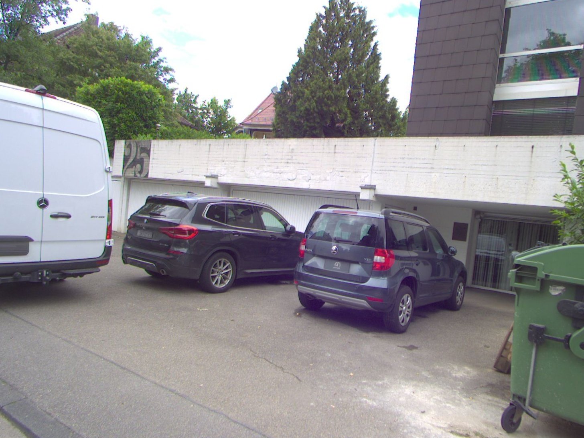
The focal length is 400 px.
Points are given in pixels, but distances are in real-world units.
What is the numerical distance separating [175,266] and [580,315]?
543 cm

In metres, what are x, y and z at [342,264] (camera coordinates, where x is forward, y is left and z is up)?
(5.45, -0.71, -0.61)

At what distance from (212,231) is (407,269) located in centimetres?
332

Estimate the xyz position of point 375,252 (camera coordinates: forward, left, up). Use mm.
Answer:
(5203, -1122, -426)

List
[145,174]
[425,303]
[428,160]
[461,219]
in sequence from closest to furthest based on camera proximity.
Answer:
[425,303] < [428,160] < [461,219] < [145,174]

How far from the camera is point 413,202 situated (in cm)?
1043

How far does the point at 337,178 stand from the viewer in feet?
33.0

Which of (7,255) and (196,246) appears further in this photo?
(196,246)

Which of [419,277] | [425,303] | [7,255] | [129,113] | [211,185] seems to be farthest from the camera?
[129,113]

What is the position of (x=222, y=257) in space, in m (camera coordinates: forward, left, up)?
(6.97, 1.18, -0.65)

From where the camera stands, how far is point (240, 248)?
726 cm

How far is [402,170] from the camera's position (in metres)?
9.04

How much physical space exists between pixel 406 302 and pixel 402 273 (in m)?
0.42

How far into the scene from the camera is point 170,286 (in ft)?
24.1

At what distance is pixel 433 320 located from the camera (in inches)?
252

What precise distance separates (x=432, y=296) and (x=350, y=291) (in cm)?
189

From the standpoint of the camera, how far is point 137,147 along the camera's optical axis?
15.1m

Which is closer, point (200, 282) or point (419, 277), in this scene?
point (419, 277)

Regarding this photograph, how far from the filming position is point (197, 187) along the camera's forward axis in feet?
46.3

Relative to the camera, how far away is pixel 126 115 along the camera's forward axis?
626 inches

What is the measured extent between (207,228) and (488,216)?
771cm

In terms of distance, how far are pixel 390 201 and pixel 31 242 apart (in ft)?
25.3

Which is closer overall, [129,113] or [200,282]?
[200,282]
